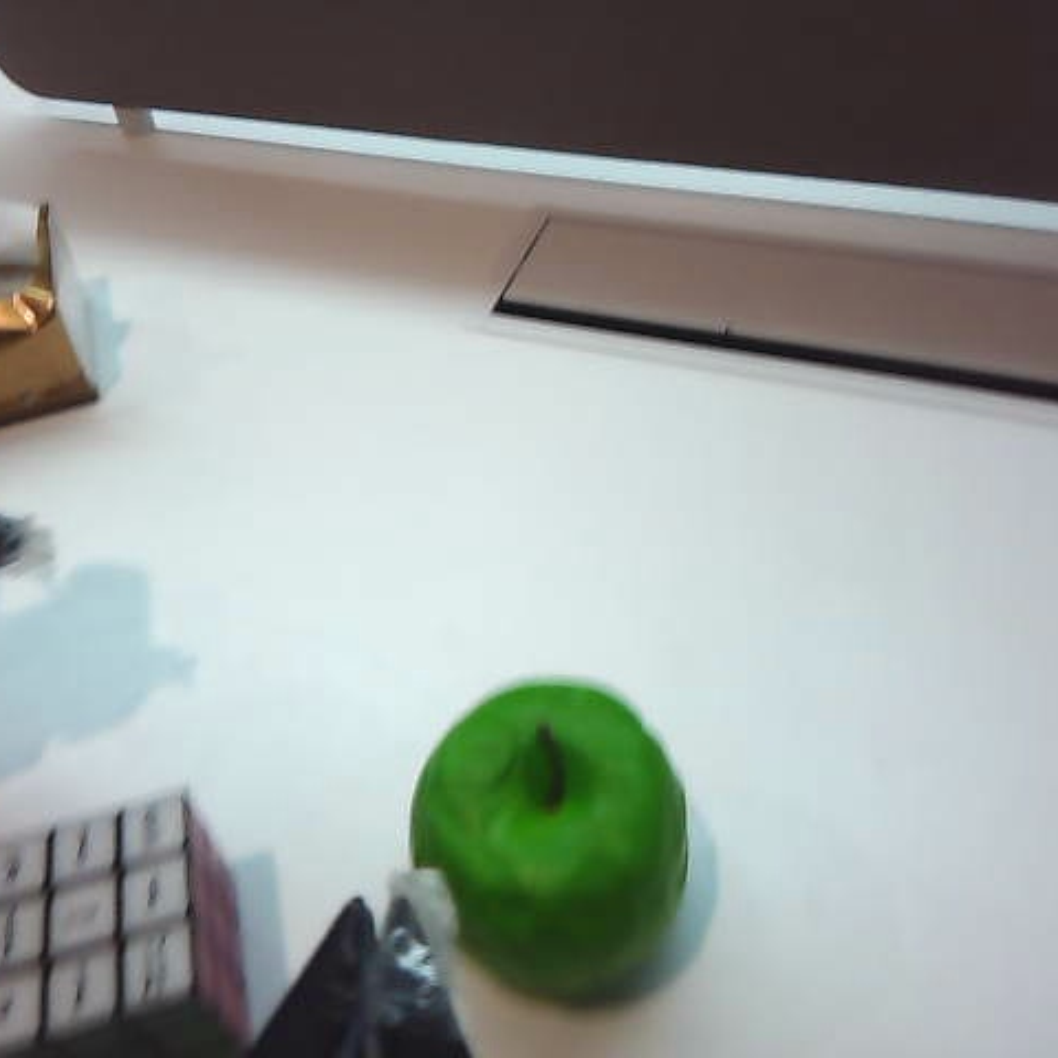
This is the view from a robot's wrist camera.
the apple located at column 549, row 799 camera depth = 265 mm.
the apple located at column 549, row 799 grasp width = 66 mm.
